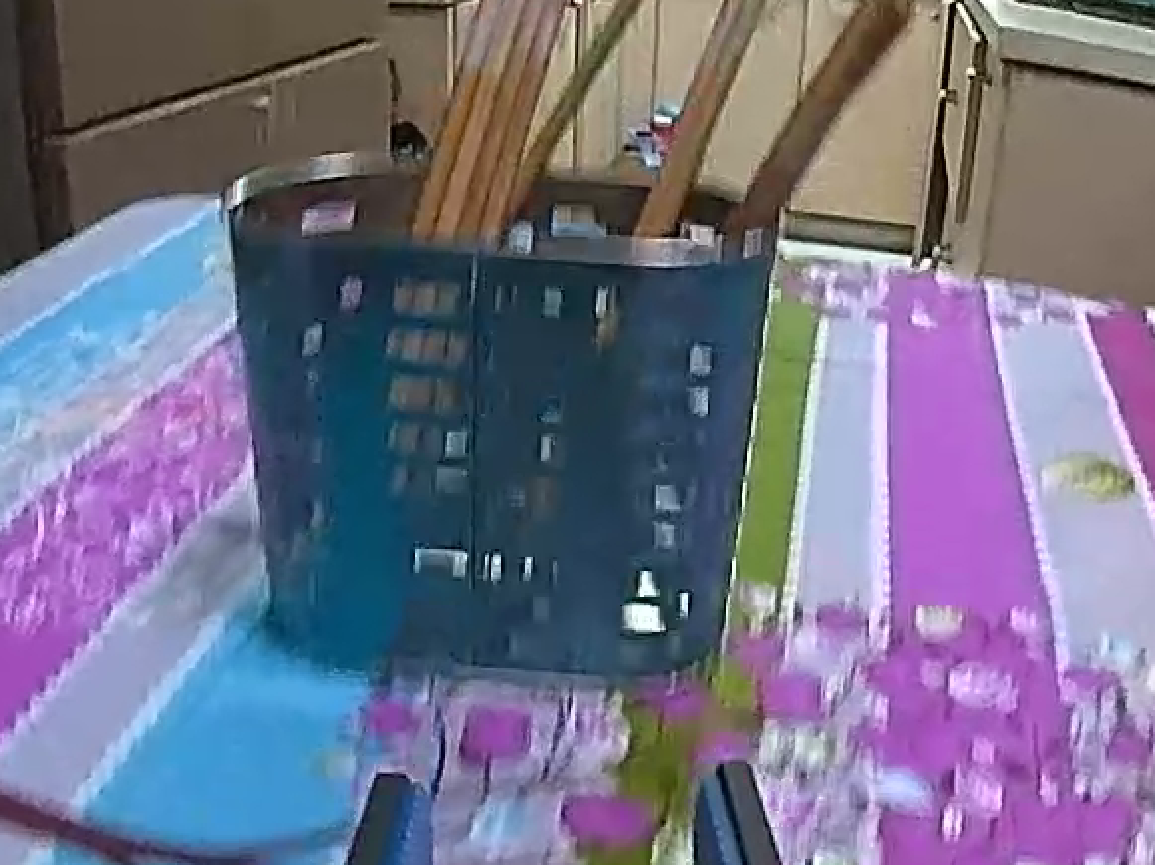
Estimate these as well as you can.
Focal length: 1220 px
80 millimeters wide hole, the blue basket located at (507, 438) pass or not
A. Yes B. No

B.

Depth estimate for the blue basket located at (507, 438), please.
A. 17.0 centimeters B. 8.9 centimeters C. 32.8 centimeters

C.

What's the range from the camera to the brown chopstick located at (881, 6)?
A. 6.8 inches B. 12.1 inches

B.

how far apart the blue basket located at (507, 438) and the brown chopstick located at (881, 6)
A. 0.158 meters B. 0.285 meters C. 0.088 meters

A.

